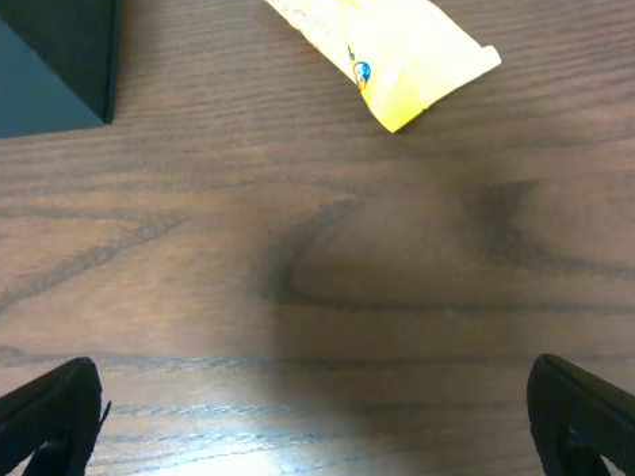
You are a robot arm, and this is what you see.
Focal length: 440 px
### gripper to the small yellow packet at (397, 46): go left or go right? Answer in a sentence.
To center on the small yellow packet at (397, 46), the arm must translate right.

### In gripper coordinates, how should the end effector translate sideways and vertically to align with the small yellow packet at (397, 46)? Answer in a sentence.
Aligning the claw with the small yellow packet at (397, 46) in the gripper's frame takes 3.8 centimetres to the right and 6.5 centimetres up.

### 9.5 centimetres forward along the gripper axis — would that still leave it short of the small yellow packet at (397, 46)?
yes

